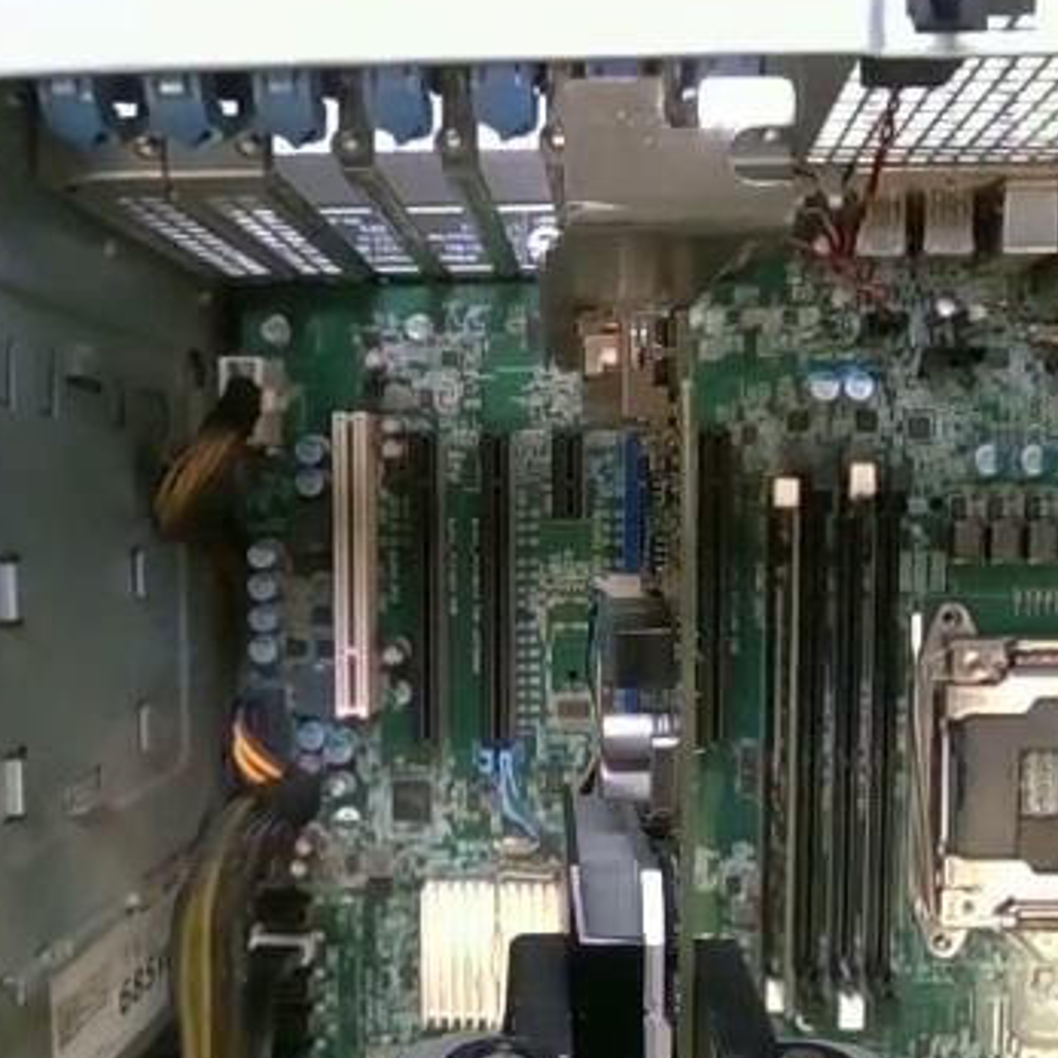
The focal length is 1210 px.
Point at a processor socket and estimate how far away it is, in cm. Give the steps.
Location: (1050, 736)
Opposite edges: (1047, 927), (1051, 637)
Size in pixels = sqrt((1051 - 1047)**2 + (927 - 637)**2) = 290 px
Real size ~ 8.3 cm
Distance from the camera = focal length * real size / size in pixels = 1210 * 8.3 / 290 = 34.6 cm
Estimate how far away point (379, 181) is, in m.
0.246
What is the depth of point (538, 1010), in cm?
13.4
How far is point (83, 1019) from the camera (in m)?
0.271
